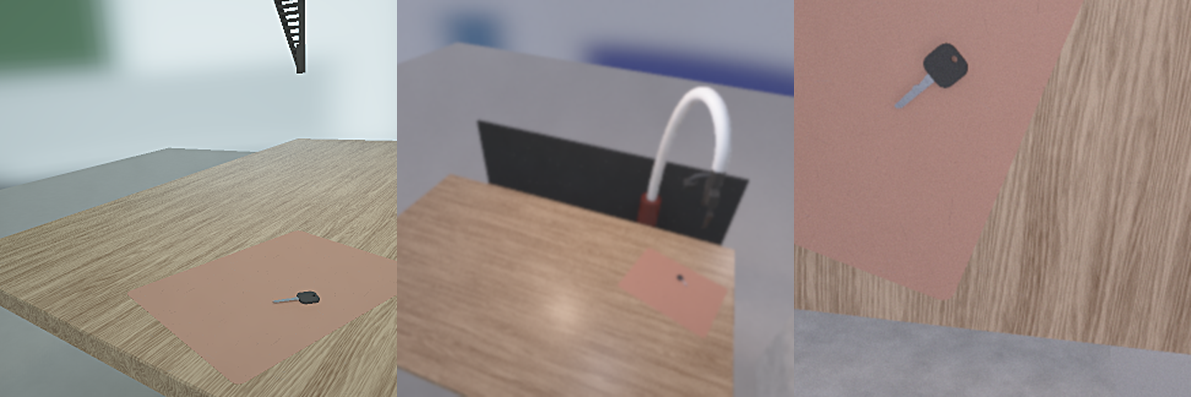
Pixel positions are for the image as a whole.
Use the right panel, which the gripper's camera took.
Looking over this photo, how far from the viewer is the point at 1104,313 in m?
0.396

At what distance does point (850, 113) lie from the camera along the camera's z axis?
1.203 ft

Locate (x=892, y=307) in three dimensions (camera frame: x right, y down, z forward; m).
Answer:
(-0.072, 0.080, 0.414)

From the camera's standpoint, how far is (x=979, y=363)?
35.50 inches

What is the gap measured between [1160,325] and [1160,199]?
100 mm

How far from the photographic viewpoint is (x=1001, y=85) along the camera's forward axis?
13.72 inches

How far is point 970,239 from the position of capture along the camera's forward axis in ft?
1.273

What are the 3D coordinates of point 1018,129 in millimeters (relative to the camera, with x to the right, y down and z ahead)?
(18, -45, 357)

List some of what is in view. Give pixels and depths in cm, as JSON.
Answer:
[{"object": "key", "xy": [938, 71], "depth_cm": 34.7}]

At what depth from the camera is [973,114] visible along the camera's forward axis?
1.172 feet

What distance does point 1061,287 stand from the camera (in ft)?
1.290

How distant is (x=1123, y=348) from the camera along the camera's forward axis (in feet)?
4.155

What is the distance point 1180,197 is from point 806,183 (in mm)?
252
